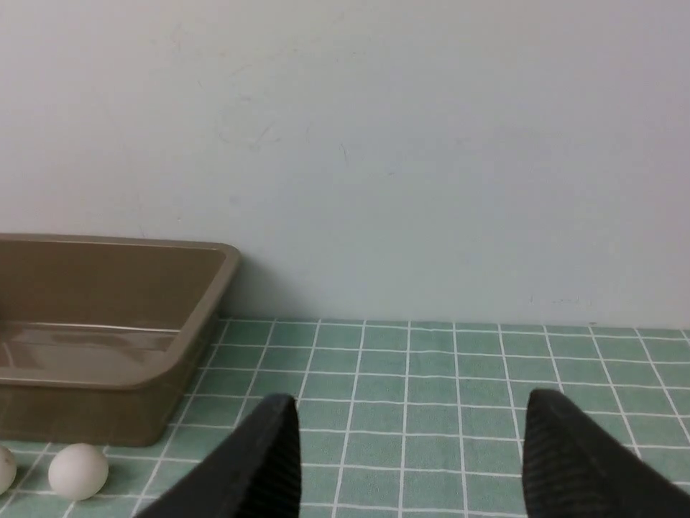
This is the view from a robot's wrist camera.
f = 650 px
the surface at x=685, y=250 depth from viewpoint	63 cm
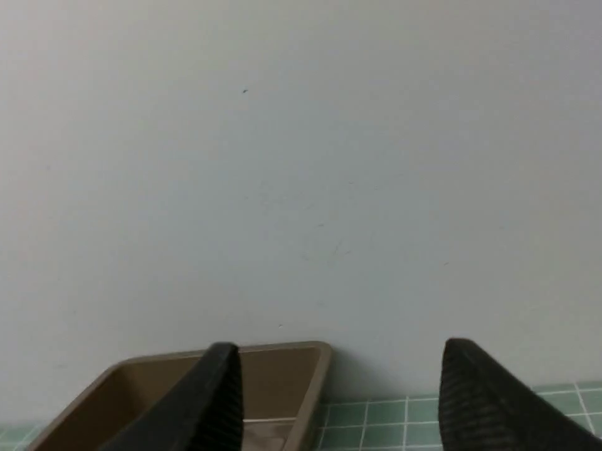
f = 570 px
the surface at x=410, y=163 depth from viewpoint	59 cm
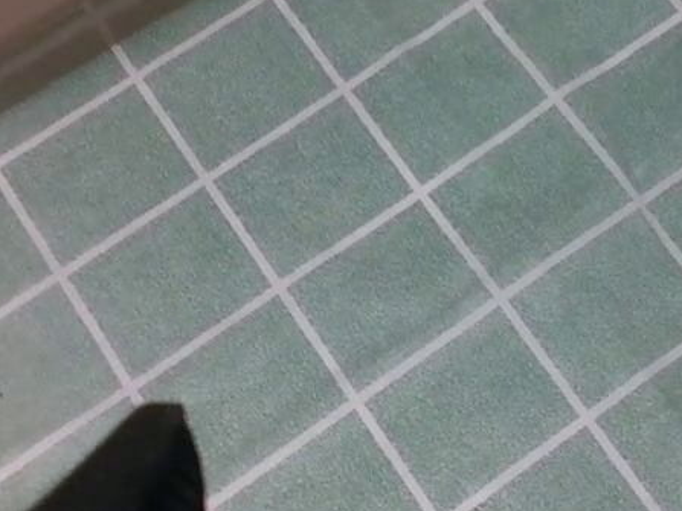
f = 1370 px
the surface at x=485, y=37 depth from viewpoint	40 cm
